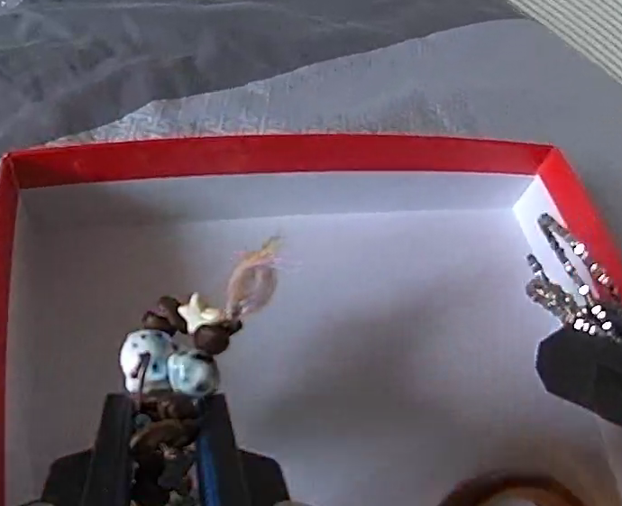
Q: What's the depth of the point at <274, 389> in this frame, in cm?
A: 16.3 cm
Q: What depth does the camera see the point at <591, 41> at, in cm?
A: 93.6 cm
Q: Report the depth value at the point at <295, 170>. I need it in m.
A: 0.185 m
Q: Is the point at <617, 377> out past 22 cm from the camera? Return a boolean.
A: false
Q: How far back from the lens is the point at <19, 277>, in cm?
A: 14.1 cm
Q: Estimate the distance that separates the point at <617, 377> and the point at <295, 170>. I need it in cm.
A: 11.9 cm
